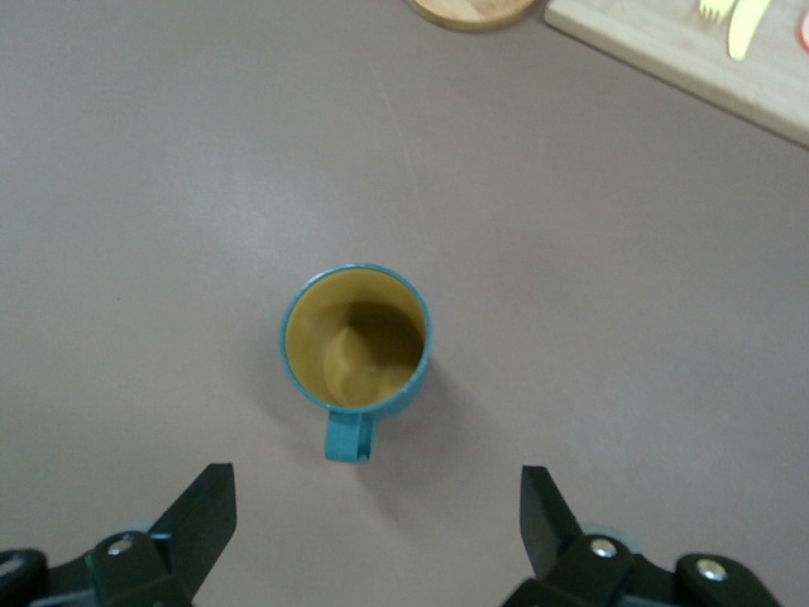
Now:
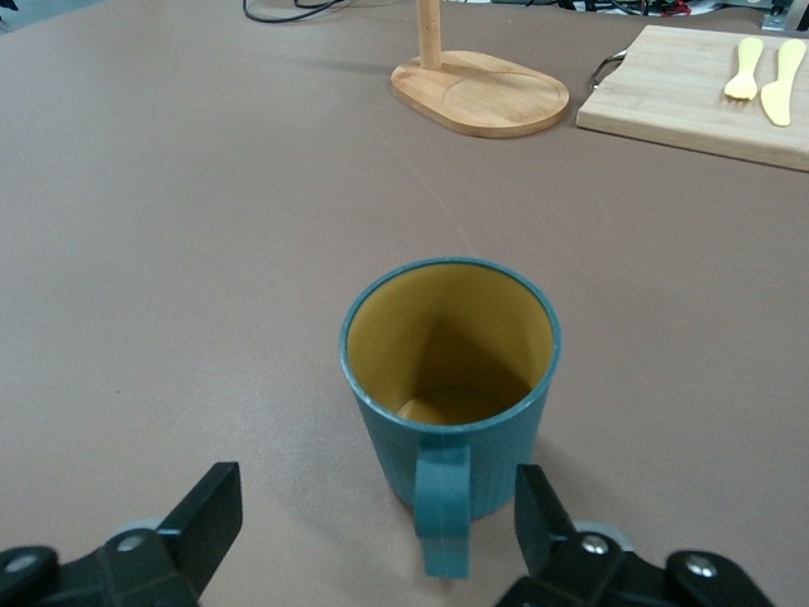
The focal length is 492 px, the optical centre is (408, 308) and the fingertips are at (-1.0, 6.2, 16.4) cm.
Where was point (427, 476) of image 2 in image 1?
[333, 432]
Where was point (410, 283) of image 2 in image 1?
[332, 278]
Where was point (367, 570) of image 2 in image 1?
[308, 447]
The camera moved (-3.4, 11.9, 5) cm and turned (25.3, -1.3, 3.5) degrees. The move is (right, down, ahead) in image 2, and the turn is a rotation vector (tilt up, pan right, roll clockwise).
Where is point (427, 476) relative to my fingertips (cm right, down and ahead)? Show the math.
Match in image 1: (333, 432)
Lens distortion: small
With the camera's turn undone = (333, 432) rotated by (-25.3, 1.3, -3.5) degrees = (344, 717)
Disparity in y = 717 - 476 = 241 px
Pixels from centre = 717 - 308 = 409 px
Depth = (focal length * move down - pixels from centre * move ahead) / disparity = (492 * 11.9 - 409 * 5) / 241 = (5854.8 - 2045) / 241 = 3809.8 / 241 = 15.8 cm
Right of the camera = (x - centre x) * depth / focal length = (427 - 408) * 15.8 / 492 = 0.6 cm
Down from the camera = (y - centre y) * depth / focal length = (476 - 308) * 15.8 / 492 = 5.4 cm
Offset = (right, down, depth) - fingertips = (0.6, 5.4, 15.8) - (-1.0, 6.2, 16.4) = (1.6, -0.8, -0.6) cm
Is that point where the fingertips would close? yes
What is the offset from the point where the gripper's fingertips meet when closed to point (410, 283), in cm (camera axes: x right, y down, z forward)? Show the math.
Match in image 1: (332, 278)
Lens distortion: small
With the camera's turn undone = (332, 278) rotated by (-25.3, 1.3, -3.5) degrees = (343, 509)
Disparity in y = 509 - 283 = 226 px
Pixels from centre = 509 - 308 = 201 px
Depth = (focal length * move down - pixels from centre * move ahead) / disparity = (492 * 11.9 - 201 * 5) / 226 = (5854.8 - 1005) / 226 = 4849.8 / 226 = 21.5 cm
Right of the camera = (x - centre x) * depth / focal length = (410 - 408) * 21.5 / 492 = 0.1 cm
Down from the camera = (y - centre y) * depth / focal length = (283 - 308) * 21.5 / 492 = -1.1 cm
Offset = (right, down, depth) - fingertips = (0.1, -1.1, 21.5) - (-1.0, 6.2, 16.4) = (1.1, -7.3, 5.1) cm
Is that point where the fingertips would close? no
